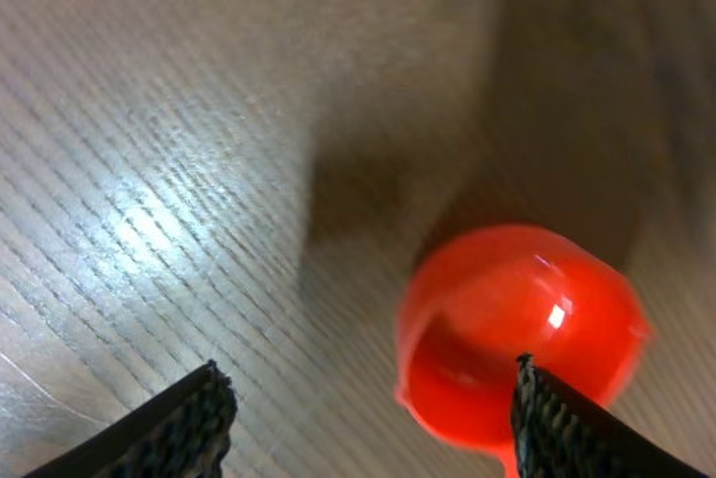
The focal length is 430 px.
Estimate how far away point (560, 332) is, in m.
0.132
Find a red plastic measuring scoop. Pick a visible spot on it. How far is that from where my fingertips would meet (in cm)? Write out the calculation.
Where the fingertips would meet: at (369, 392), depth ≈ 9.5 cm
Red plastic measuring scoop: at (512, 294), depth ≈ 13.3 cm
Forward = object depth - fingertip depth = 13.3 - 9.5 = 3.8 cm
Right of the fingertips ≈ 4.4 cm
Down from the fingertips ≈ -1.7 cm
Straight-line distance = √(forward² + right² + down²) = √(3.8² + 4.4² + (-1.7)²) = 6.1 cm
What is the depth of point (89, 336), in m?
0.130
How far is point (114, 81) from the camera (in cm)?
11.1
